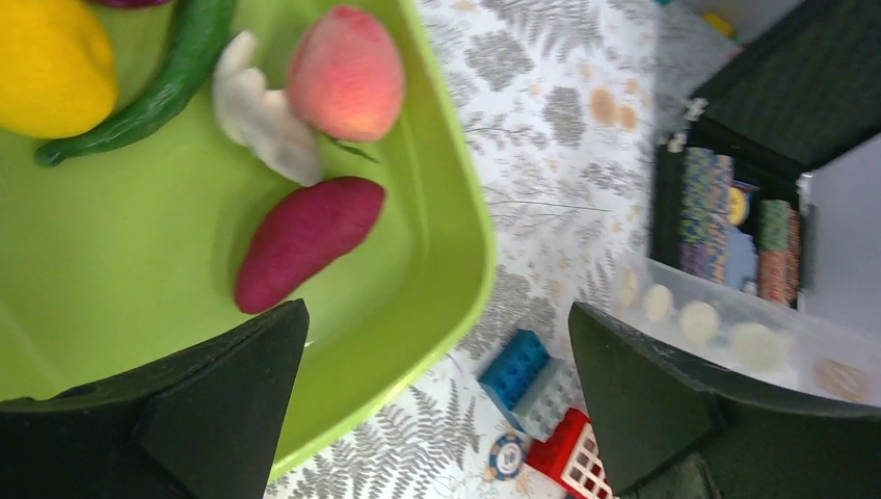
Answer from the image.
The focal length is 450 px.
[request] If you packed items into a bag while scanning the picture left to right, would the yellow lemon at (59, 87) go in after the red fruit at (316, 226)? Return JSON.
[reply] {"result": "no"}
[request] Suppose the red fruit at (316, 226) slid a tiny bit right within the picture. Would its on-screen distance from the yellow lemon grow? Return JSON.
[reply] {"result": "yes"}
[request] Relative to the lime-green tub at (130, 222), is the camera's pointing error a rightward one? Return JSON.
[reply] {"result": "yes"}
